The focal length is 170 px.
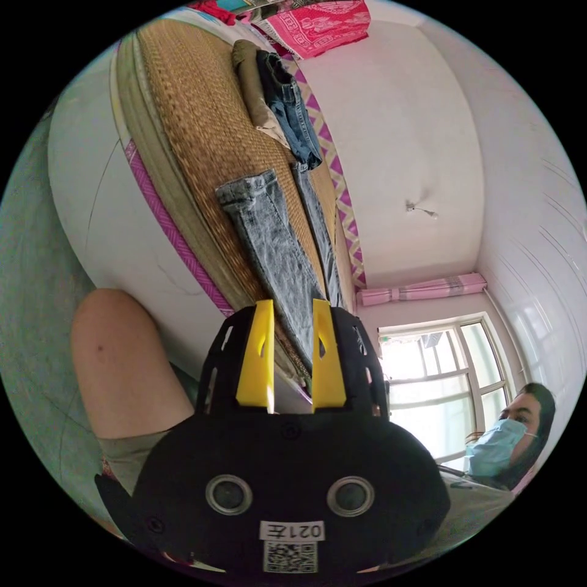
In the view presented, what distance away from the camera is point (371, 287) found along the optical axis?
9.964 ft

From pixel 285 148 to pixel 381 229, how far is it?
89.48 inches

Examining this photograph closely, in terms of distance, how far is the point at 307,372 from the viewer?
0.37 m

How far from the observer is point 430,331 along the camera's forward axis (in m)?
2.22

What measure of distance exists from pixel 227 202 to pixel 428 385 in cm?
276.1

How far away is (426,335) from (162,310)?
10.301ft

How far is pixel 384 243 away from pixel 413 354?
176.2 cm

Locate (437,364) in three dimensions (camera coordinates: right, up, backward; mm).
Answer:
(2047, -966, -1907)

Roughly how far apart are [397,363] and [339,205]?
238.9cm

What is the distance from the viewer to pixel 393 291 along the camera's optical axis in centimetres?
262.4

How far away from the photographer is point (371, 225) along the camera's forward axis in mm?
2276

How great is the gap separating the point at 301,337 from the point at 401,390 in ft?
7.83

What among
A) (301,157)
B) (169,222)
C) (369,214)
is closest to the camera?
(169,222)

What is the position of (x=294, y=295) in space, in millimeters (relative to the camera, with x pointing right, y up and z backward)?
(-6, 4, -353)

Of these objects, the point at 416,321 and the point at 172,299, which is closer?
the point at 172,299

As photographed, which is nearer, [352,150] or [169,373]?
[169,373]

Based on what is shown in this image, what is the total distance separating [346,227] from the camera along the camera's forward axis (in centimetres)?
234.9

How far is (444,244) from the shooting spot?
212.8 centimetres

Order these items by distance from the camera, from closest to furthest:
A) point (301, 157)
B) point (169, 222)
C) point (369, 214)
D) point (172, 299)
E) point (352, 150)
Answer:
1. point (169, 222)
2. point (172, 299)
3. point (301, 157)
4. point (352, 150)
5. point (369, 214)

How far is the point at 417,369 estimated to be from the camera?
199.3cm

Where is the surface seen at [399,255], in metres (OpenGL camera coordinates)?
(1.678, 0.694, -2.490)

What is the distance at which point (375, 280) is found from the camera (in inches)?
114.98
